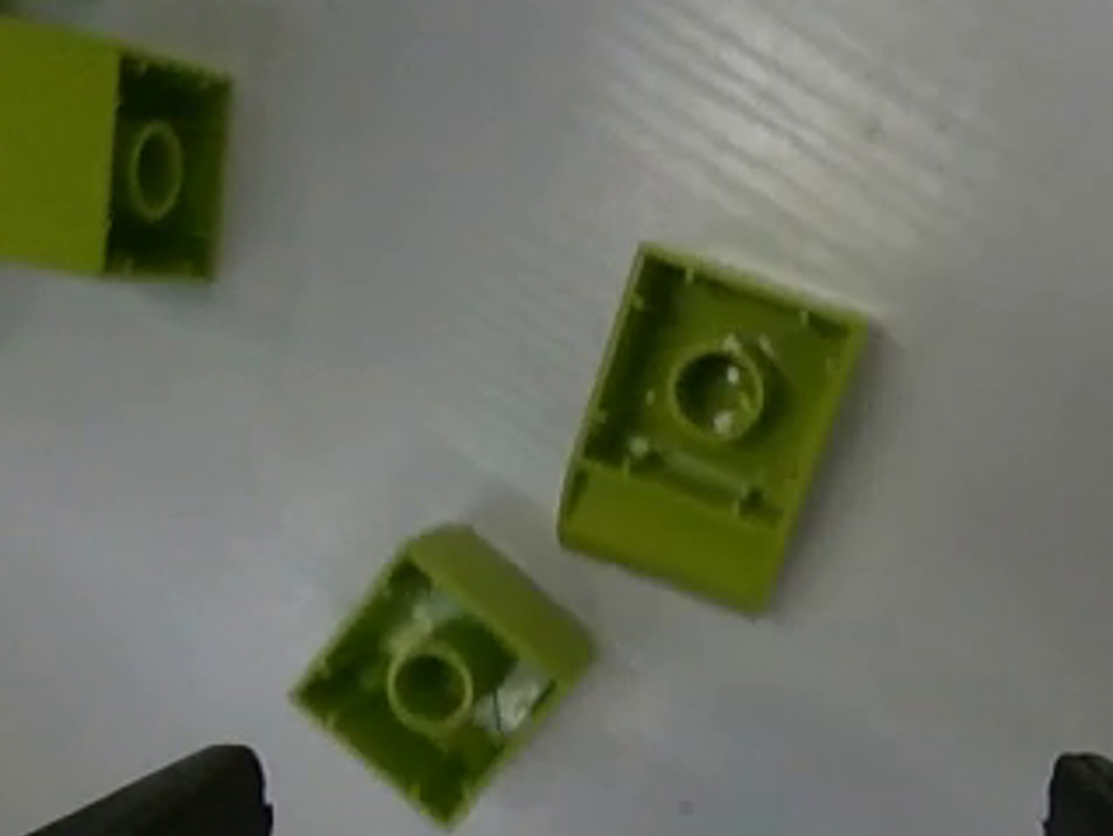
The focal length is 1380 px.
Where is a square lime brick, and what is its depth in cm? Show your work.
Position in the image: (99, 131)
Opposite edges: (86, 274), (105, 41)
Size in pixels = sqrt((105 - 86)**2 + (274 - 41)**2) = 234 px
Physical size ~ 3.0 cm
Distance = focal length * physical size / size in pixels = 1380 * 3.0 / 234 = 17.7 cm
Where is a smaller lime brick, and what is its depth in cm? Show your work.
Position in the image: (456, 655)
Opposite edges: (366, 762), (524, 575)
Size in pixels = sqrt((524 - 366)**2 + (762 - 575)**2) = 245 px
Physical size ~ 3.6 cm
Distance = focal length * physical size / size in pixels = 1380 * 3.6 / 245 = 20.3 cm
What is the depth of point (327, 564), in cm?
22.1
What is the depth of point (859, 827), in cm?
21.5
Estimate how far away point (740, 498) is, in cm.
18.9
